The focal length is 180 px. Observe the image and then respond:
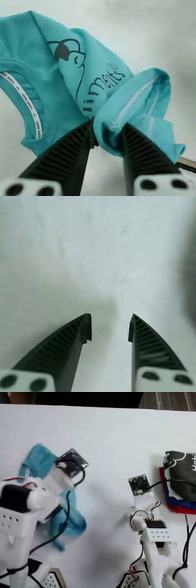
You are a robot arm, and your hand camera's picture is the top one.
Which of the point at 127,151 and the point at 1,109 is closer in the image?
the point at 127,151

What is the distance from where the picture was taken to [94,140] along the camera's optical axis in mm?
125

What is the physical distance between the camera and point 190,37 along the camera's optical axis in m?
0.23

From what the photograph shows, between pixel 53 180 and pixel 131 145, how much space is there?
4.5 centimetres

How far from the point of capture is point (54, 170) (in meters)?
0.09

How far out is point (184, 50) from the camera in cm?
23.8

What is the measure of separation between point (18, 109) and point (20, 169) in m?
0.10

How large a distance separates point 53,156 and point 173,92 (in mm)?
200

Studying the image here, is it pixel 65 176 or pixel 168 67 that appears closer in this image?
pixel 65 176

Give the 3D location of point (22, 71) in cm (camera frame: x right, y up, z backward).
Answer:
(-10.6, 3.7, -26.8)

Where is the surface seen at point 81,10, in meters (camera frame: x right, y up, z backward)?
(-0.023, 0.125, -0.266)

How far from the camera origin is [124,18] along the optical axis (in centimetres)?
25.2

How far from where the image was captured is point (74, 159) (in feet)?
0.31

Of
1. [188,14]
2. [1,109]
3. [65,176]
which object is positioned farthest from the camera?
[1,109]

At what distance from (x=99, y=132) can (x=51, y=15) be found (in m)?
0.22

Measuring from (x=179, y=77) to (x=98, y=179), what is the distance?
0.634 ft

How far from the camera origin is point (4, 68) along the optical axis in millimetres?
275

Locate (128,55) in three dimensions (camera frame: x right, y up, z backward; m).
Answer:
(0.043, 0.059, -0.255)

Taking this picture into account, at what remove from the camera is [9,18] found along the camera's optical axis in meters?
0.26

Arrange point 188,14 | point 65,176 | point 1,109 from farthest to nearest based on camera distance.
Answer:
point 1,109 → point 188,14 → point 65,176

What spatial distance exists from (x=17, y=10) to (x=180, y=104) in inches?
10.99

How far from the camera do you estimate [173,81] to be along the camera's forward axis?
0.24 m
